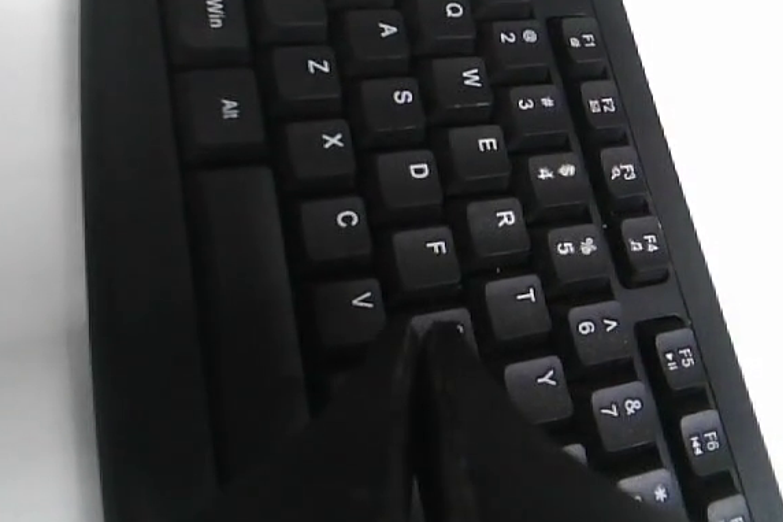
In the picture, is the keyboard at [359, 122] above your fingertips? yes
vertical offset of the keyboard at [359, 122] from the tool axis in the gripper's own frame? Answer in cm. 3.9 up
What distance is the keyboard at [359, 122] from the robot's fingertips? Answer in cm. 7.0
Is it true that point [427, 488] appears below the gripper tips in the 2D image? yes
